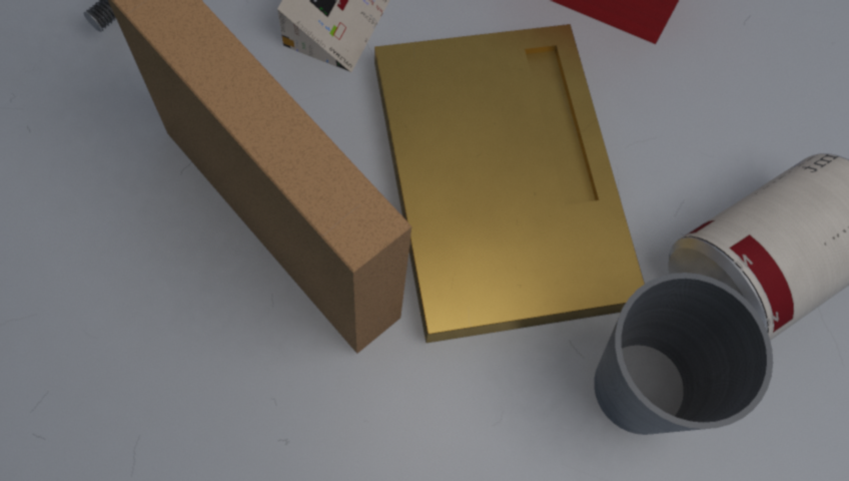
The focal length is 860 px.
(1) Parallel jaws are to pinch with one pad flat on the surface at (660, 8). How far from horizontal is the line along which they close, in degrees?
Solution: 0°
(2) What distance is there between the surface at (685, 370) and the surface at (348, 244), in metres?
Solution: 0.232 meters
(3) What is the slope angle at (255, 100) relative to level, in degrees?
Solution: 0°
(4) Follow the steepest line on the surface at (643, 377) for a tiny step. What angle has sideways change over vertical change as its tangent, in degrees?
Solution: 90°
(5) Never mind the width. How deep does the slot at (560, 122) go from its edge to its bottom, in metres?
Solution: 0.006 meters
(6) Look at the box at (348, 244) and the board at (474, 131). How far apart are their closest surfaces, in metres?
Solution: 0.012 meters
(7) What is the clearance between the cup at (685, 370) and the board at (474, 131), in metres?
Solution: 0.016 meters
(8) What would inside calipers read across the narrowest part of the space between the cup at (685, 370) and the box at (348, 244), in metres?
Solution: 0.107 meters
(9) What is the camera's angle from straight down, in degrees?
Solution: 22°
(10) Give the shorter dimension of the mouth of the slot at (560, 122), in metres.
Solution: 0.022 meters
